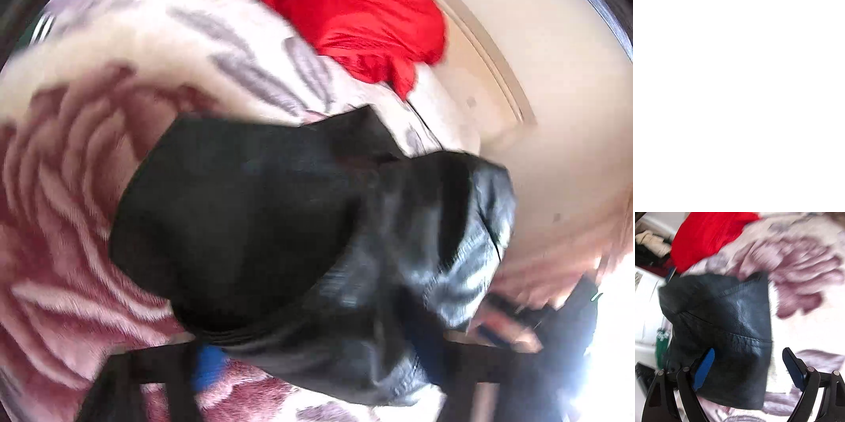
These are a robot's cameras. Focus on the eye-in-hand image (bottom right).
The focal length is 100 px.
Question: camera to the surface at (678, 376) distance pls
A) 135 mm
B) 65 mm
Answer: B

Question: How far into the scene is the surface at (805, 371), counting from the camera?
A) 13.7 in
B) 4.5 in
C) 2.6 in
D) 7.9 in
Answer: C

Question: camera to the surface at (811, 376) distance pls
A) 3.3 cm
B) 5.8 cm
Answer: B

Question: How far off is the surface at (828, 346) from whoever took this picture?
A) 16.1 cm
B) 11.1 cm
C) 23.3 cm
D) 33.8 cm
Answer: A

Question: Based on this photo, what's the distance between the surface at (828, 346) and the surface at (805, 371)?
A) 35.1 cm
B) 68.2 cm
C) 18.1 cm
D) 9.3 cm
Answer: C

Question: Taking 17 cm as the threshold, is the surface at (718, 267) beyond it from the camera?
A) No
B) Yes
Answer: B

